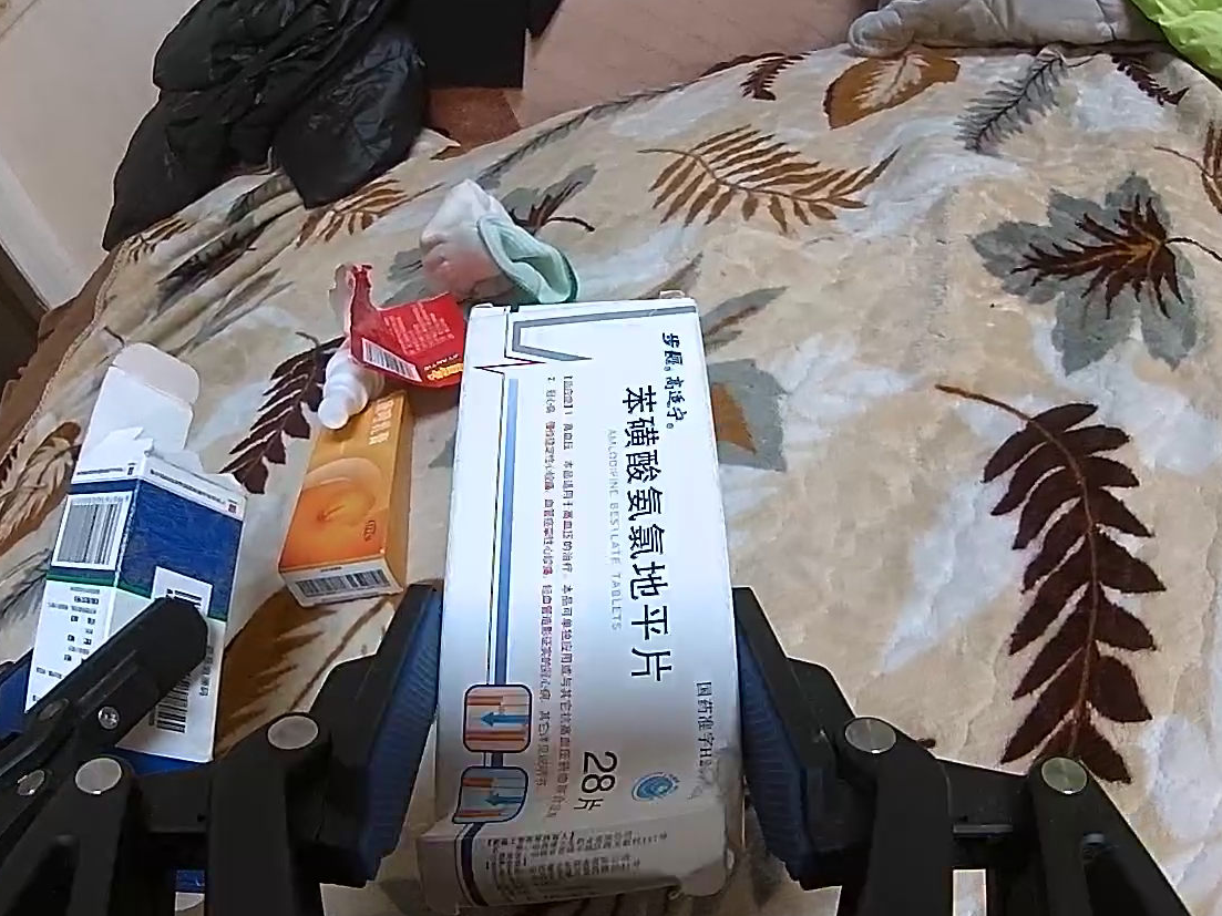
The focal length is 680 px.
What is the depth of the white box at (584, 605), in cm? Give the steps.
Real span ≈ 4.9 cm
Edges: (442, 605), (731, 605)
Span in pixels = 731 - 442 = 289 px
Depth = focal length × real span / span in pixels = 680 × 4.9 / 289 = 11.5 cm
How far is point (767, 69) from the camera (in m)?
0.530
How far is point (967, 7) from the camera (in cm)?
40.5
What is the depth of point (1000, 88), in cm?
38.7
